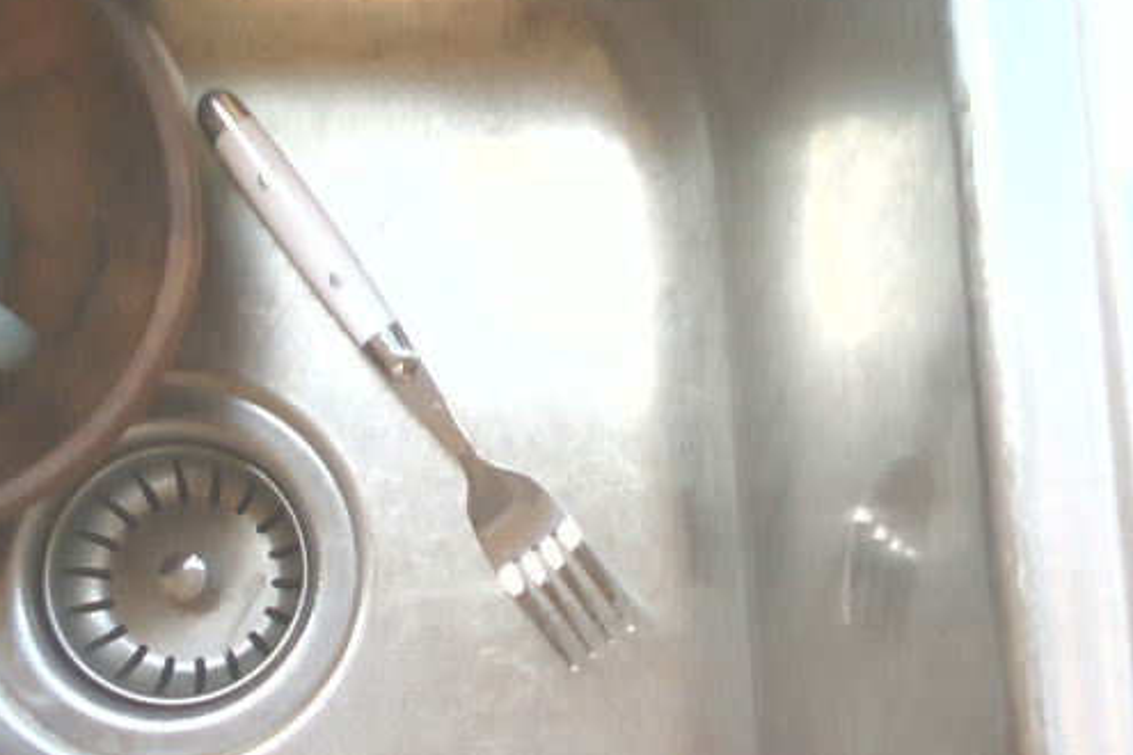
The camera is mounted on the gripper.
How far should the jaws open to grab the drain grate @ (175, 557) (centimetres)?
7.8 cm.

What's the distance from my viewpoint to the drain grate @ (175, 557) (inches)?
16.5 in.

